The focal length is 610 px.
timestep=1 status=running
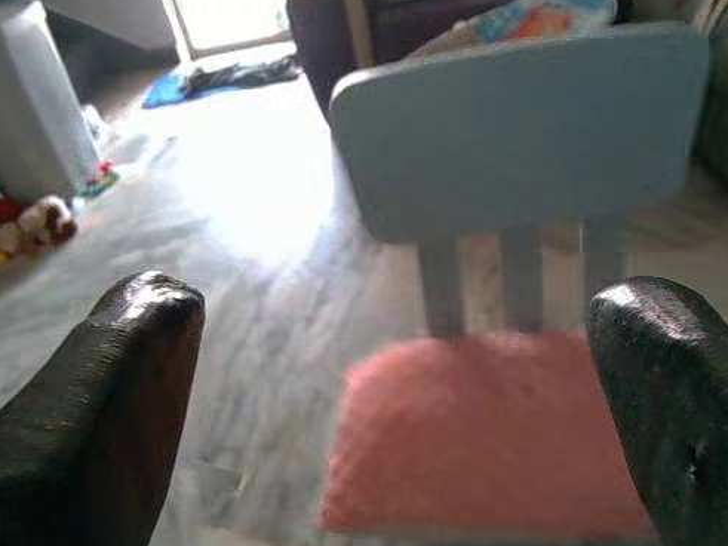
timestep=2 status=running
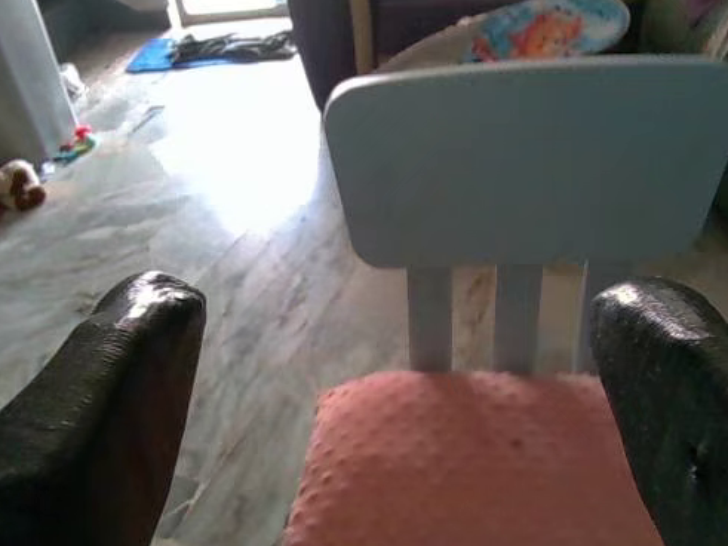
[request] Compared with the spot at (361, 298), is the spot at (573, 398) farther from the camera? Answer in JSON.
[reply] {"answer": false}
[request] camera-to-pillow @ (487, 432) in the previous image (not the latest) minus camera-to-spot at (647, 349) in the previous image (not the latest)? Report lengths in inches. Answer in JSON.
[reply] {"answer_in": 19}
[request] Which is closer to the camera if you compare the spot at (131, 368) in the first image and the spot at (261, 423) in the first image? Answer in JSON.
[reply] {"answer": "spot at (131, 368) in the first image"}
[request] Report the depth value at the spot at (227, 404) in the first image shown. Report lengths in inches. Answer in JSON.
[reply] {"answer_in": 45}
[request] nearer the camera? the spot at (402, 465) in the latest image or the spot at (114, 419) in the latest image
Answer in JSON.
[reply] {"answer": "spot at (114, 419) in the latest image"}
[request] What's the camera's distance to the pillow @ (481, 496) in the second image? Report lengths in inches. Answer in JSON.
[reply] {"answer_in": 20}
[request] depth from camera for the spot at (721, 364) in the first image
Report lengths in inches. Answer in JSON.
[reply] {"answer_in": 3}
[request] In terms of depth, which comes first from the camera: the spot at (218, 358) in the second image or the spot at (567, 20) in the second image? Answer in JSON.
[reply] {"answer": "spot at (218, 358) in the second image"}
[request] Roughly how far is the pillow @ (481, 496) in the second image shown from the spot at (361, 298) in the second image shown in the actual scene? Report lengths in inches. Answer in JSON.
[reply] {"answer_in": 30}
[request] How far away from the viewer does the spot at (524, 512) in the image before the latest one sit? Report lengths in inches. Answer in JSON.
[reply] {"answer_in": 20}
